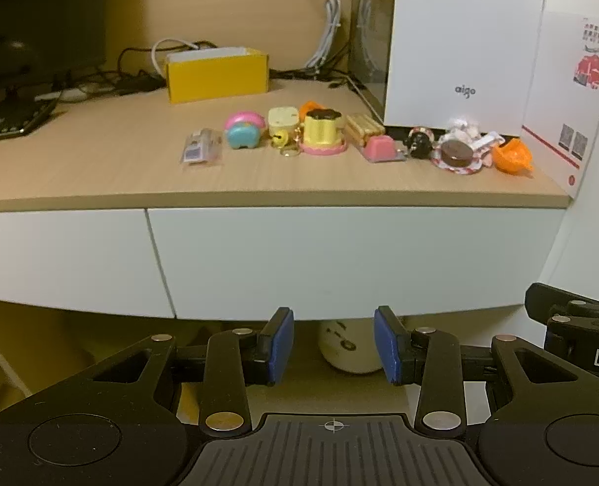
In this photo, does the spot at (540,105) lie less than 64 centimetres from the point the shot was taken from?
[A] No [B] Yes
[B]
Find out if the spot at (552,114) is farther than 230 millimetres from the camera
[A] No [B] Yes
[B]
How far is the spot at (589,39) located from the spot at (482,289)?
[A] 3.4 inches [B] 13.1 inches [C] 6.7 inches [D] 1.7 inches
[B]
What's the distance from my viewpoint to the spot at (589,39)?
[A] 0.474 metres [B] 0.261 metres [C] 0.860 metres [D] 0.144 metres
[B]
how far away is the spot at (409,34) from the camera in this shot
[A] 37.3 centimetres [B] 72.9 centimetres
[A]
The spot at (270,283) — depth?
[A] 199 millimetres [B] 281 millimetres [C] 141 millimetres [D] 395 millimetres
[D]
